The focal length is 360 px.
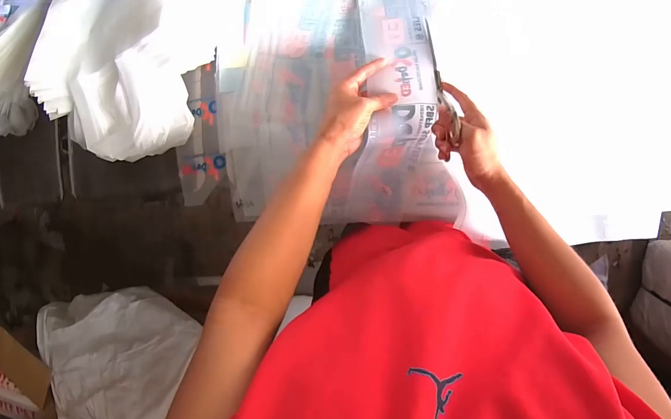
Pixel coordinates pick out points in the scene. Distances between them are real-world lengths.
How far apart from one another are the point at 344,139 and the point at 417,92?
0.429ft

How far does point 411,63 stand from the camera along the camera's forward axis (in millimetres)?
505

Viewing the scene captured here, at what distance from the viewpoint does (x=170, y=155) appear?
0.657 metres

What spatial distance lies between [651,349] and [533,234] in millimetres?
1433

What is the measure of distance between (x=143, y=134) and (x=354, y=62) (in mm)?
342

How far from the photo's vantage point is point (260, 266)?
37.5 centimetres

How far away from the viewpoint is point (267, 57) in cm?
57.8

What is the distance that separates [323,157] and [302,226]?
90 millimetres

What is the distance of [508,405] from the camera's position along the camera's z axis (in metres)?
0.185

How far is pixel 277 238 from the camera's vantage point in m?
0.397

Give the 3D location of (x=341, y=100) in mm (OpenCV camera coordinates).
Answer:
(5, -143, 463)

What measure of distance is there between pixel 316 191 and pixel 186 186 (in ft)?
1.129

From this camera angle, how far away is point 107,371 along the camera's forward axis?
3.013 feet

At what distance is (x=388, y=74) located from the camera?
500mm

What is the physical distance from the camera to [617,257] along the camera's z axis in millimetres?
1267

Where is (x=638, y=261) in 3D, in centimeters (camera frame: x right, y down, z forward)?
(135.6, 22.3, 119.7)

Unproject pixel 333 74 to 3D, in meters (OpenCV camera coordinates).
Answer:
(-0.006, -0.217, 0.554)
